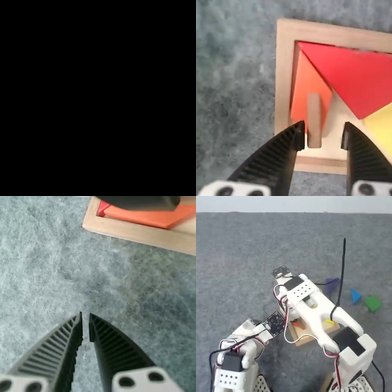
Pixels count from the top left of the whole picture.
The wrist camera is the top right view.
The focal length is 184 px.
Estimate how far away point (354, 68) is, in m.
0.113
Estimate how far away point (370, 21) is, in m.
0.109
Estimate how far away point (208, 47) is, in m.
0.117
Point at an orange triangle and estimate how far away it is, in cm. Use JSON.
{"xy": [308, 88], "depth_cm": 12.1}
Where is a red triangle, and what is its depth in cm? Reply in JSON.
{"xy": [369, 81], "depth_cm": 11.7}
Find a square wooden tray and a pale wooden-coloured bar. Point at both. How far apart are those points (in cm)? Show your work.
Square wooden tray: at (284, 73), depth ≈ 11.8 cm
Pale wooden-coloured bar: at (314, 120), depth ≈ 12.4 cm
Offset in the image plane ≈ 3.6 cm
Depth offset = 12.4 − 11.8 = 0.6 cm
Straight-line distance = √(offset in the image plane² + depth offset²) = √(3.6² + 0.6²) = 3.6 cm
